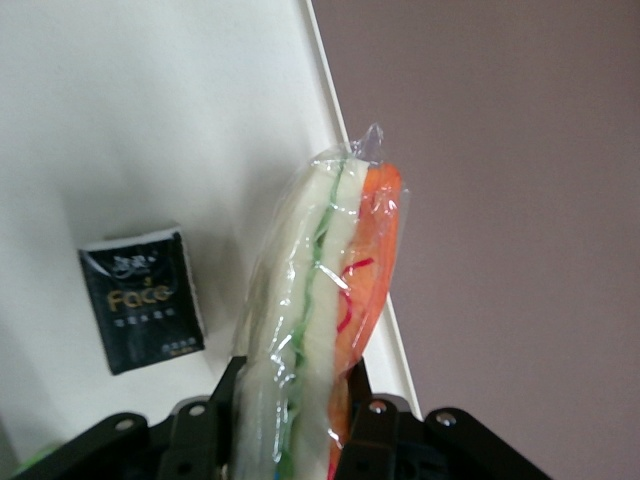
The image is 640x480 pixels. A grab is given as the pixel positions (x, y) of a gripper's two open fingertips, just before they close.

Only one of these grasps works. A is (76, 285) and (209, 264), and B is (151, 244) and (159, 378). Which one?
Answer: A

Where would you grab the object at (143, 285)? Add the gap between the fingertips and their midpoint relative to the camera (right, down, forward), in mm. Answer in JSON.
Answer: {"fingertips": [[82, 310], [214, 279]], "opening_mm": 77, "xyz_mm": [-107, 33, 236]}

